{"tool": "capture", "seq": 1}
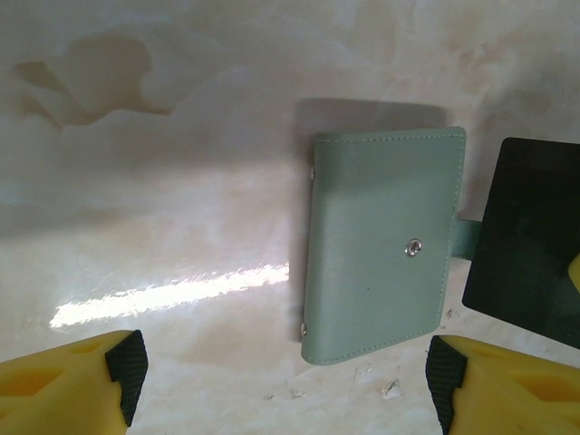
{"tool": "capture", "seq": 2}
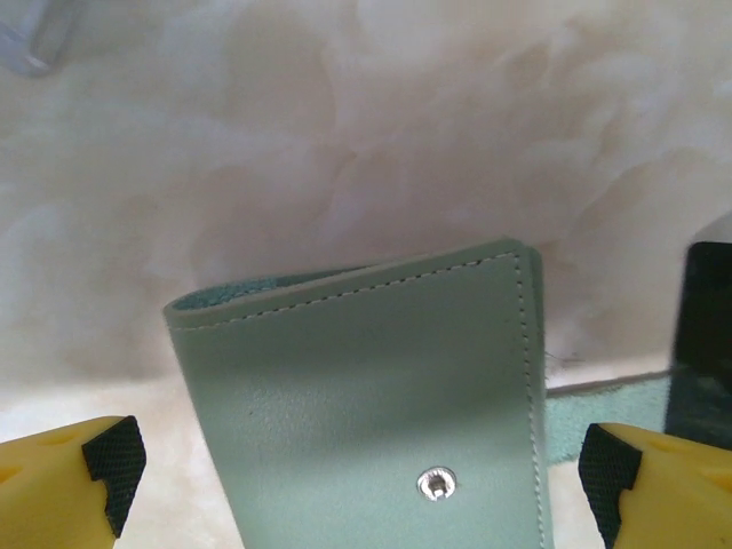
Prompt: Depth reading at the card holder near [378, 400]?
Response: 0.093 metres

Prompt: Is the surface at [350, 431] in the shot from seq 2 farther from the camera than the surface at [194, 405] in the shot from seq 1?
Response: no

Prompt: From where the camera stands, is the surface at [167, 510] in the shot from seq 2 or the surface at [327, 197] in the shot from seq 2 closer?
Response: the surface at [327, 197] in the shot from seq 2

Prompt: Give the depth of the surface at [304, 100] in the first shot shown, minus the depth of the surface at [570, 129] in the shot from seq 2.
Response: 0.049 metres

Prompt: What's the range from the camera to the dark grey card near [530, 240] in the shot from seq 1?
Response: 0.155 metres

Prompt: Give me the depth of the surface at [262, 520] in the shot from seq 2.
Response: 0.104 metres

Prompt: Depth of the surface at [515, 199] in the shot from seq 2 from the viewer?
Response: 0.097 metres

